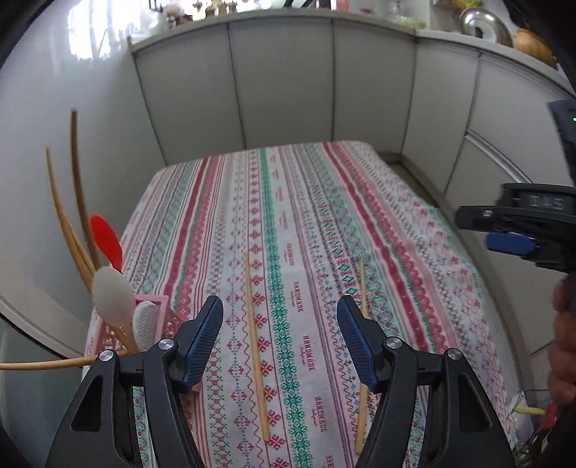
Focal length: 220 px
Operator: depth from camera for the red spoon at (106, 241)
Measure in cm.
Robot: 13.3 cm.
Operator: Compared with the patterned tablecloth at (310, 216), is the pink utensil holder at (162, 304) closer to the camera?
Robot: Yes.
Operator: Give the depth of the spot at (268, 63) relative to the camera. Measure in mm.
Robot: 655 mm.
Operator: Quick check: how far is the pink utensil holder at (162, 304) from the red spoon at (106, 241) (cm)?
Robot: 6.9 cm.
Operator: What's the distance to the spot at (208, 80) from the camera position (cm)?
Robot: 67.6 cm.
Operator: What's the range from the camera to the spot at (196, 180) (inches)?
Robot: 18.3 in.
